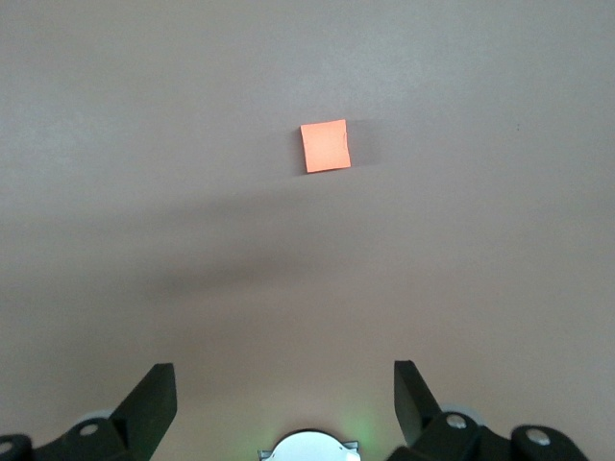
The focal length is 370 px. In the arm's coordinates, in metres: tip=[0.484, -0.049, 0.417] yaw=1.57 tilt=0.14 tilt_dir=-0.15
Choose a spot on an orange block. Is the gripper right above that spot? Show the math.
Orange block: at (325, 145)
Spot straight below the gripper: (305, 202)
Error right in the image ≈ 0.029 m
Error up in the image ≈ 0.086 m
Image right, in the arm's axes = (cos(yaw), sin(yaw)) = (cos(1.57), sin(1.57)) = (0.001, 1.000)
Image up, in the arm's axes = (-sin(yaw), cos(yaw)) = (-1.000, 0.001)
Move = error right × image right + error up × image up = 0.029 × (0.001, 1.000) + 0.086 × (-1.000, 0.001) = (-0.086, 0.029) m
Goal = tip + move = (0.484, -0.049) + (-0.086, 0.029) = (0.398, -0.020) m
Distance to move = √((-0.086)² + 0.029²) = 0.091 m
Lined up (within 0.02 m)? 0.091 ≥ 0.02, so no
